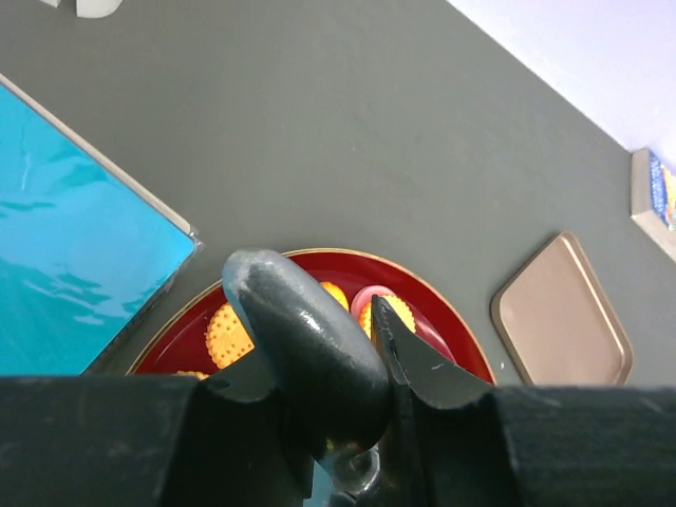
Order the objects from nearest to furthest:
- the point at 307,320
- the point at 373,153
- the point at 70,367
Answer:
the point at 307,320 < the point at 70,367 < the point at 373,153

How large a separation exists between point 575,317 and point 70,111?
0.509 m

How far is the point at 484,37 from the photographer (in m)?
0.507

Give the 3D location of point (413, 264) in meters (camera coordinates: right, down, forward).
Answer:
(0.061, 0.009, 0.358)

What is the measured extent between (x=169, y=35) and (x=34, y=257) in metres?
0.180

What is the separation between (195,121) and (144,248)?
0.327 ft

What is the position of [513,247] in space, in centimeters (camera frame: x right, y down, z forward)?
(18.2, -0.7, 43.9)

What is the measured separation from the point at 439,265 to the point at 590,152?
37.4 centimetres

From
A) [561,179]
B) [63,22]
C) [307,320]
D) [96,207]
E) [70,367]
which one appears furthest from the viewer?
[561,179]

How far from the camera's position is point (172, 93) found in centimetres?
28.1

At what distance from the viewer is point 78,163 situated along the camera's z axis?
23.5 centimetres

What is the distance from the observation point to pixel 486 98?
478 millimetres

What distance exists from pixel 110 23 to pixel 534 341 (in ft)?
1.479

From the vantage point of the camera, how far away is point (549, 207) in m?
0.494

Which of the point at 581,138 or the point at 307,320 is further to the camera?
the point at 581,138

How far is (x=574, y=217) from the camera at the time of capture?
519mm

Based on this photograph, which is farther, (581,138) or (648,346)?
(581,138)

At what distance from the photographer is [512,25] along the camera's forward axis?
0.500 meters

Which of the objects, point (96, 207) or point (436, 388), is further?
point (96, 207)

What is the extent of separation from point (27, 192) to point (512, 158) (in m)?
0.455

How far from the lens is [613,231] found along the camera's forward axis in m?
0.565

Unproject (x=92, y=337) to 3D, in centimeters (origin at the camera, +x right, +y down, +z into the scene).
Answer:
(-12.9, 4.3, 21.1)

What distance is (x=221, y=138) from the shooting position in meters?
0.292
